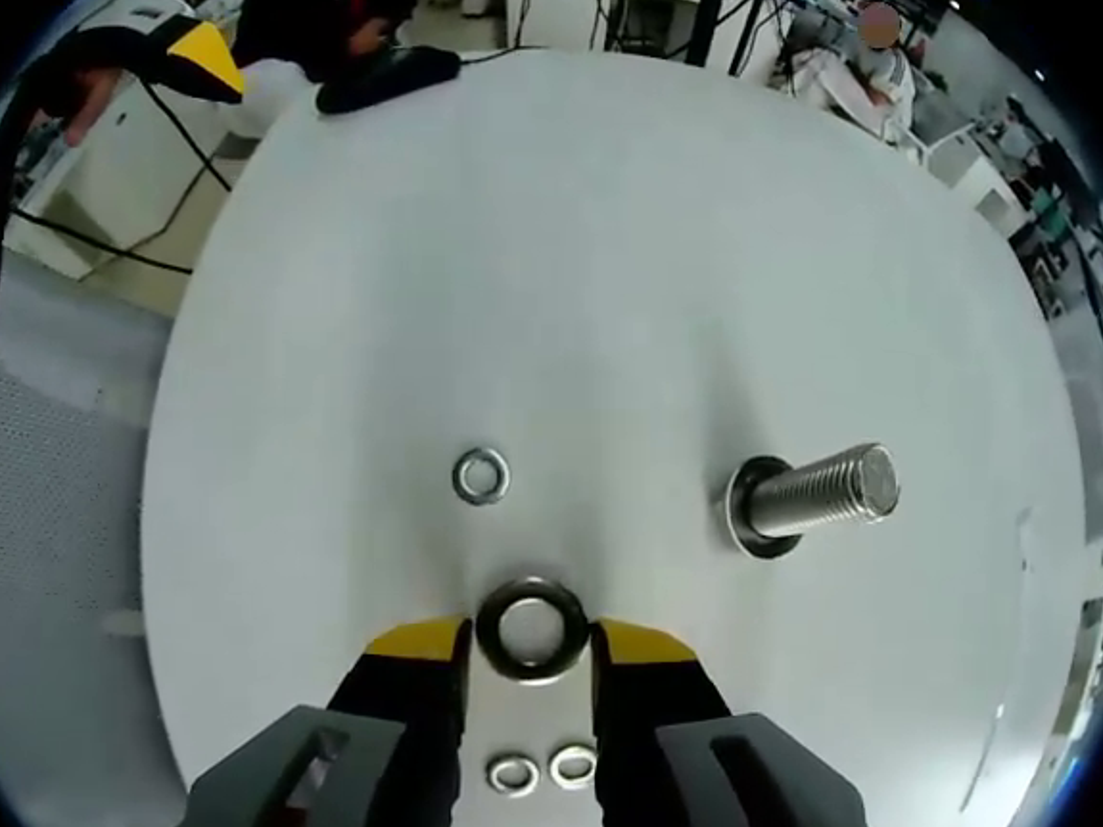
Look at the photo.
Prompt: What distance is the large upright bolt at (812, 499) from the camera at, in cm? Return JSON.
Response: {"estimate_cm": 8.3}

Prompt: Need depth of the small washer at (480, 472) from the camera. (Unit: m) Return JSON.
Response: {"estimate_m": 0.134}

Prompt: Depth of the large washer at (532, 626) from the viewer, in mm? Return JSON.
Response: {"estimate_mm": 121}

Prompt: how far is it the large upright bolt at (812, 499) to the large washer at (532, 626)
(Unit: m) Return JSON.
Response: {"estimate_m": 0.091}

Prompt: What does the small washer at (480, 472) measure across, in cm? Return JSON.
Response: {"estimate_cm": 1.8}

